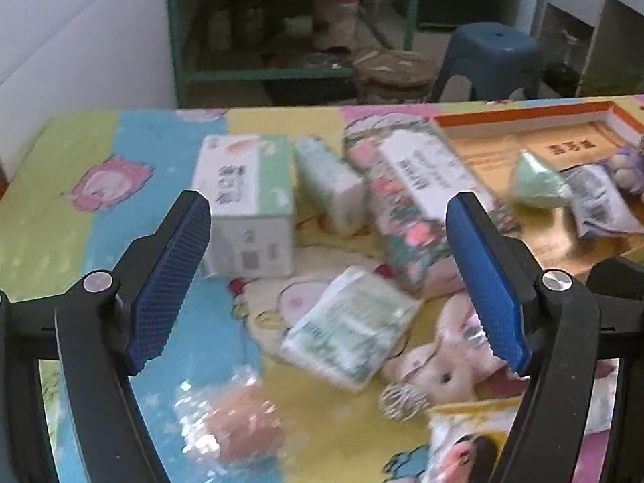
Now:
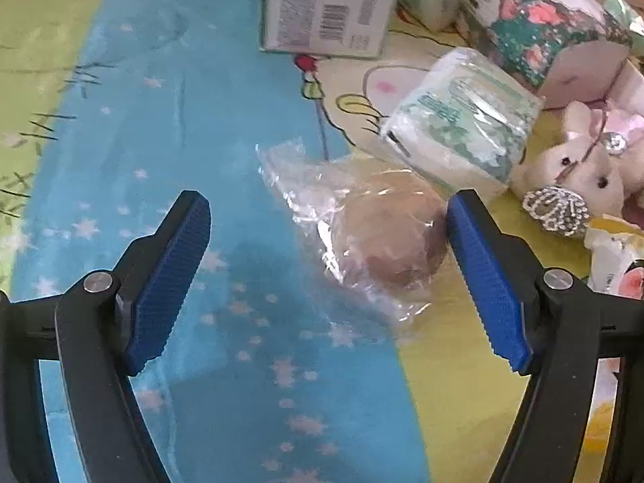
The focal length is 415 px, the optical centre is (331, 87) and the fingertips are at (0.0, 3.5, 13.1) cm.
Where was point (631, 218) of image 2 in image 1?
[491, 392]
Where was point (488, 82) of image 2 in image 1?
[365, 300]
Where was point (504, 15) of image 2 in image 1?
[391, 231]
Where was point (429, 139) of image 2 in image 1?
[307, 355]
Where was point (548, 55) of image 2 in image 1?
[422, 269]
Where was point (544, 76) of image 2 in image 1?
[423, 282]
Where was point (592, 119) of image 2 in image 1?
[466, 312]
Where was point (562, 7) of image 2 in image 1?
[437, 223]
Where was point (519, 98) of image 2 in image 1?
[394, 308]
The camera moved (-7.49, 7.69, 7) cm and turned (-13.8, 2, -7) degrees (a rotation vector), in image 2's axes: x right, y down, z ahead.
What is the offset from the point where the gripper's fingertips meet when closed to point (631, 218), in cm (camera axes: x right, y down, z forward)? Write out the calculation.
Same point in image 1: (491, 392)
Lens distortion: too large to triangulate
Depth ~ 16.0 cm
Right of the camera ~ 15.1 cm
Down from the camera ~ 6.5 cm
From the fingertips = (right, down, depth) - fingertips = (15.1, 6.5, 16.0) - (0.0, 3.5, 13.1) = (15.1, 3.0, 2.9) cm
Between the fingers? no
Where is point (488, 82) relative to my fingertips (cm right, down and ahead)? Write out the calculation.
Same point in image 1: (365, 300)
Lens distortion: noticeable, but triangulation still works here
Without the rotation = (365, 300) rotated by (13.8, -2, 7) degrees = (330, 187)
Shift in x = 330 - 488 = -158 px
Pixels from centre = 330 - 331 = -1 px
Depth = (focal length * move right - pixels from centre * move ahead) / shift = (415 * (-7.49) - (-1) * 7) / (-158) = (-3108.35 - (-7)) / (-158) = -3101.35 / (-158) = 19.6 cm
Right of the camera ~ 7.8 cm
Down from the camera ~ -0.3 cm
From the fingertips = (right, down, depth) - fingertips = (7.8, -0.3, 19.6) - (0.0, 3.5, 13.1) = (7.8, -3.8, 6.5) cm
Between the fingers? no
